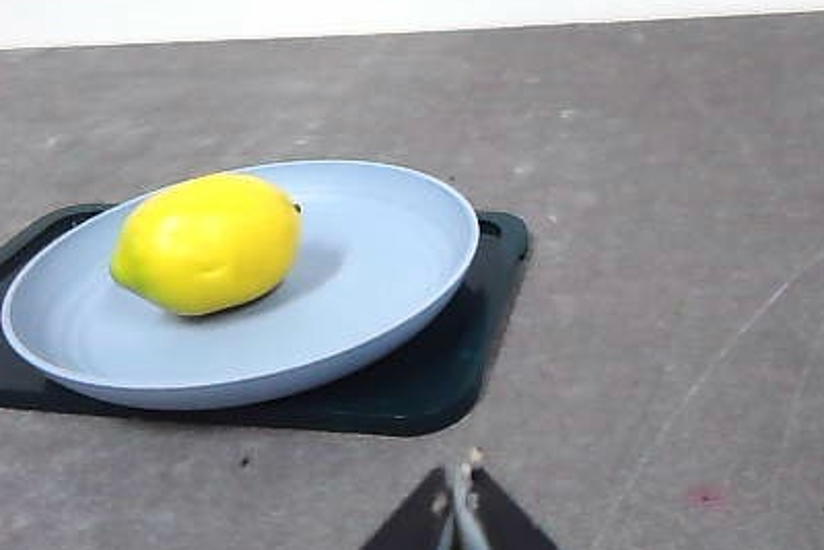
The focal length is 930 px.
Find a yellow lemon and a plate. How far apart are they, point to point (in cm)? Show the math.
Yellow lemon: pixel (204, 244), depth ≈ 36.2 cm
Plate: pixel (388, 244), depth ≈ 42.9 cm
Offset across the image ≈ 6.7 cm
Depth offset = 42.9 - 36.2 = 6.7 cm
Distance = √(offset across the image² + depth offset²) = √(6.7² + 6.7²) = 9.5 cm
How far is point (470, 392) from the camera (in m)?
0.34
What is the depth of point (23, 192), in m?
0.56
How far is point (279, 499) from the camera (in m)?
0.31
